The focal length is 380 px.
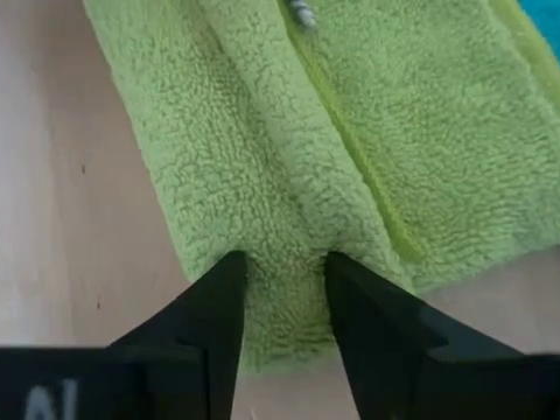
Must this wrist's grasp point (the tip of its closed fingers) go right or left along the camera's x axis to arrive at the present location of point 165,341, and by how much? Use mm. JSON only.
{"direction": "left", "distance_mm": 21}

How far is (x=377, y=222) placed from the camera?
11.1 centimetres

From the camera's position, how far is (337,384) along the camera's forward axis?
0.377 feet

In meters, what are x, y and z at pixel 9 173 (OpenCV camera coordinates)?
(-0.098, -0.013, 0.130)

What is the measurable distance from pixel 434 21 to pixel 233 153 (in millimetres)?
79

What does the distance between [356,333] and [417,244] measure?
41 mm

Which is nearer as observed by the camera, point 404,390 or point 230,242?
point 404,390

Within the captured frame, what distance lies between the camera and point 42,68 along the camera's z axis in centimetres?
13.3

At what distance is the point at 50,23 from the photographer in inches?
5.30

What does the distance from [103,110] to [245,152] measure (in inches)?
2.24

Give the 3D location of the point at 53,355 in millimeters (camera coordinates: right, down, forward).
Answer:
(-21, 14, 33)

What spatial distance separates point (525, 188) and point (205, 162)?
0.311 ft

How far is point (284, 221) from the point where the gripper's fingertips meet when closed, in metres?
0.016

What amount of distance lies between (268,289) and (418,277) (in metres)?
0.044

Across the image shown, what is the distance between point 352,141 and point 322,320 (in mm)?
55

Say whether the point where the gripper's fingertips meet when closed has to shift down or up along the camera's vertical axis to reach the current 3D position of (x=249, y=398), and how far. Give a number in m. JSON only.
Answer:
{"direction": "down", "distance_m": 0.040}

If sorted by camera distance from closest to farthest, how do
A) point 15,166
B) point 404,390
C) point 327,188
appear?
point 404,390, point 327,188, point 15,166

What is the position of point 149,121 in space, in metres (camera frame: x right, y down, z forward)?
(-0.042, -0.029, 0.119)

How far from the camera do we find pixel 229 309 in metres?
0.074

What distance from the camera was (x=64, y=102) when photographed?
0.429 ft

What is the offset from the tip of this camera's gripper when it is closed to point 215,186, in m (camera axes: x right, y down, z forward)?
(-0.023, -0.026, 0.005)

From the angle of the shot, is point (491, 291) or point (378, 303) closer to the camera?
point (378, 303)

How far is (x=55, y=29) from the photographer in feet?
0.440

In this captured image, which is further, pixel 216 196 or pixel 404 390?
pixel 216 196

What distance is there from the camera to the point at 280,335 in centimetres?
10.9

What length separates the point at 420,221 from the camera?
0.116 m

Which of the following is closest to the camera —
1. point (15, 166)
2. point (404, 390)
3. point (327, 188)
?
point (404, 390)
